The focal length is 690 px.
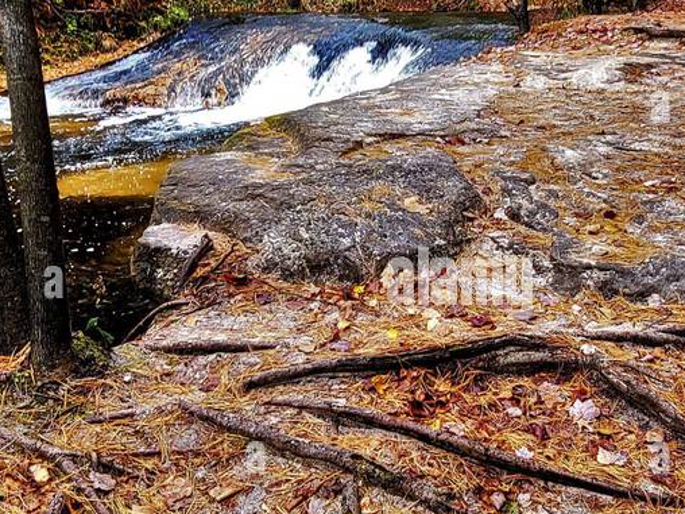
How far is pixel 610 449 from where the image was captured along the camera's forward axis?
2.73 meters

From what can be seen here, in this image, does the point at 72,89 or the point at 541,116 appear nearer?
the point at 541,116

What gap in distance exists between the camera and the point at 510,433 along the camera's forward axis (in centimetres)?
291

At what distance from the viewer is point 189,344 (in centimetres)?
394

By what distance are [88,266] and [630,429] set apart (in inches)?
176

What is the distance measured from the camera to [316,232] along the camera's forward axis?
15.6 feet

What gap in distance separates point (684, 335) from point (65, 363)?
315 cm

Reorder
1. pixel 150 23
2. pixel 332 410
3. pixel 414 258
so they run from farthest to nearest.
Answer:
1. pixel 150 23
2. pixel 414 258
3. pixel 332 410

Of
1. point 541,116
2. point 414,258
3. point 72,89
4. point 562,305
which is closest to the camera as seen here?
point 562,305

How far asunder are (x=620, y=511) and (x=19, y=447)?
8.38 ft

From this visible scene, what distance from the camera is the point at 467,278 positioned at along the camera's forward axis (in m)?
4.30

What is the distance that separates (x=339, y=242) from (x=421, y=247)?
0.54 meters

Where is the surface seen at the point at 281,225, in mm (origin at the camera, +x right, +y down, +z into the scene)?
(-372, -181, 4984)

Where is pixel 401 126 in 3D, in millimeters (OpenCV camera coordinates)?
(665, -1279, 7200)

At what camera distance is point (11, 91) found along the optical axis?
3.45 m

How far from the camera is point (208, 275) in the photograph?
4.80 meters

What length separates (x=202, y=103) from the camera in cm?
1451

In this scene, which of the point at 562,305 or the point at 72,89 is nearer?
the point at 562,305

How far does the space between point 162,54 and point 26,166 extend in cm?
1485

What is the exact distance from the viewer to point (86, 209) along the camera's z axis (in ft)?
24.6

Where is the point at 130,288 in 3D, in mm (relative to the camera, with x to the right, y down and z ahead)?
(-1427, 261, 5186)

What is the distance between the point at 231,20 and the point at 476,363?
1733 cm
